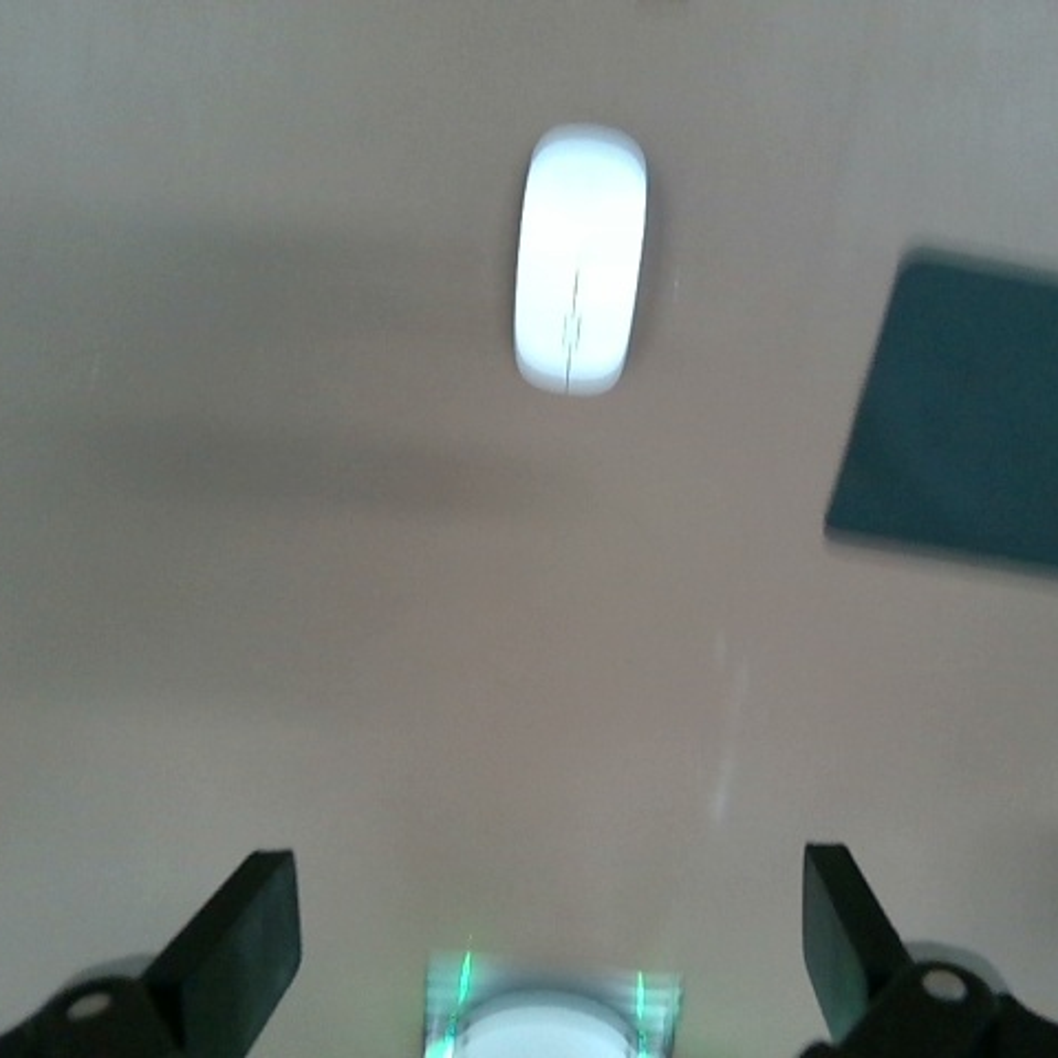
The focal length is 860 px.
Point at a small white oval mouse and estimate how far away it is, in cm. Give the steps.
Pixel: (585, 192)
Opposite edges: (566, 391), (592, 125)
Span in pixels = √((592 - 566)² + (391 - 125)²) = 267 px
Physical span ≈ 12.7 cm
Distance from the camera = focal length × physical span / span in pixels = 860 × 12.7 / 267 = 40.9 cm
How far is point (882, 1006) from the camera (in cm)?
10.2
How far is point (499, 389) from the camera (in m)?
0.449
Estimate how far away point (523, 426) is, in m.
0.457
